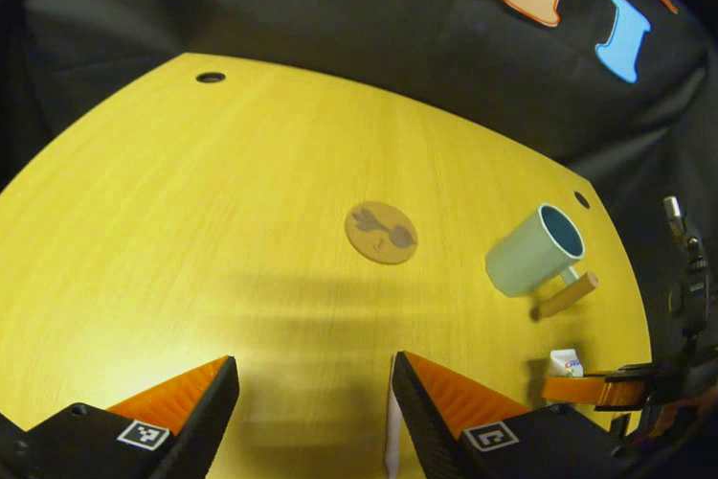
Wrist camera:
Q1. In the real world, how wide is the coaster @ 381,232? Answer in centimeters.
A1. 8.3 centimeters, roughly.

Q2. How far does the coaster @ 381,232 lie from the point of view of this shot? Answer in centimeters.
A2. Around 31.6 centimeters.

